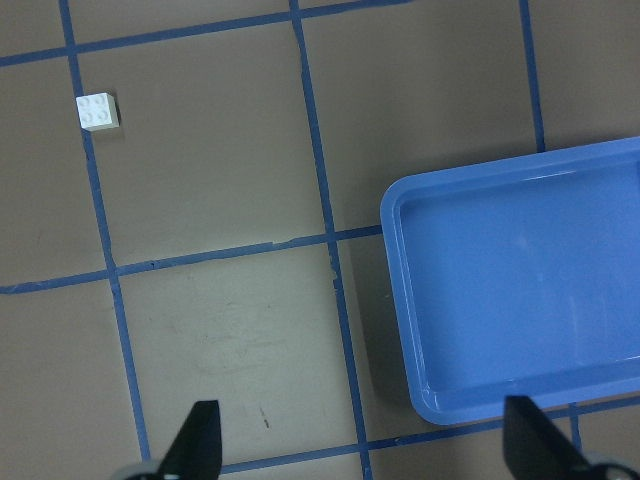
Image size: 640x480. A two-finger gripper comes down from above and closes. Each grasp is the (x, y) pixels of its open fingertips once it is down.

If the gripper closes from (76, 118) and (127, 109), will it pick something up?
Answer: Yes

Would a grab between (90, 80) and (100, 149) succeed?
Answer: Yes

